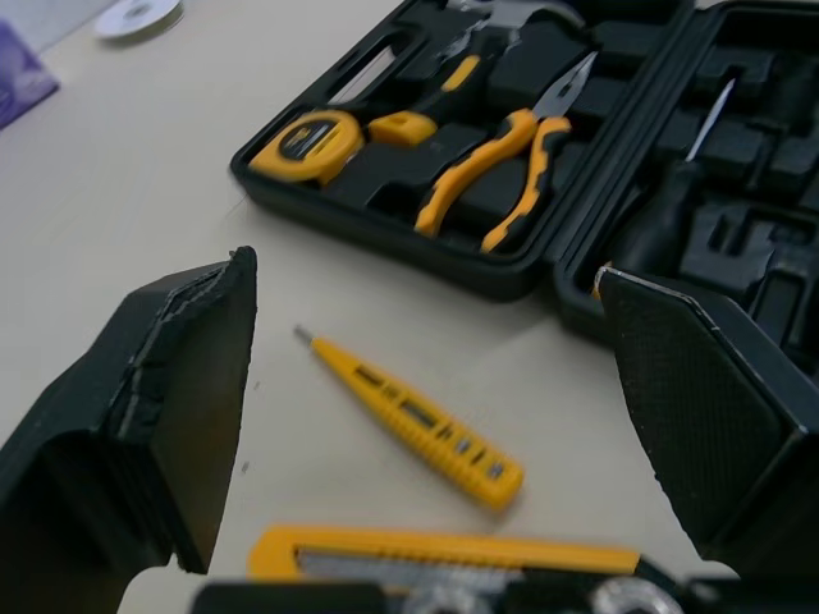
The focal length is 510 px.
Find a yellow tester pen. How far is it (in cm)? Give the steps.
Position in the image: (448, 444)
Endpoints: (392, 431), (419, 393)
Size in pixels = √((419 - 392)² + (431 - 393)²) = 47 px
True size ≈ 1.9 cm
Distance from the camera = focal length × true size / size in pixels = 510 × 1.9 / 47 = 20.6 cm
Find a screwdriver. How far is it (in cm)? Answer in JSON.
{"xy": [646, 246], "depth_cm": 21.1}
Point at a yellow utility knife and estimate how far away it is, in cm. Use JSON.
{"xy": [541, 124], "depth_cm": 26.9}
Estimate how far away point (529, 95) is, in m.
0.283
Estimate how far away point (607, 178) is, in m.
0.234
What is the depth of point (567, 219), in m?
0.224
